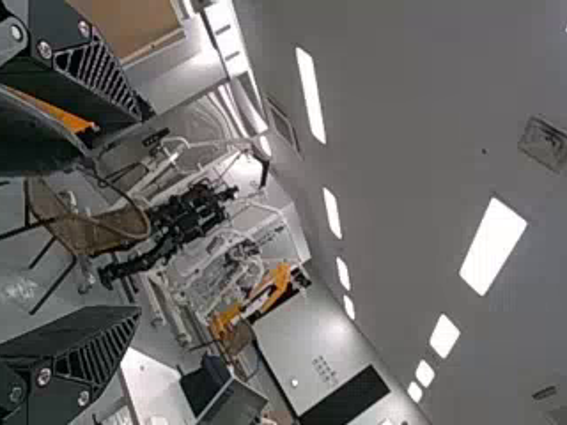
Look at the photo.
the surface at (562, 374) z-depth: 3.1 meters
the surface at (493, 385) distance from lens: 4.4 meters
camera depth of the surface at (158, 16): 3.6 meters
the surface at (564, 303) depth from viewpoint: 2.6 meters
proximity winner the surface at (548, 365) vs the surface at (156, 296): the surface at (548, 365)
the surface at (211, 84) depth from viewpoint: 5.2 meters
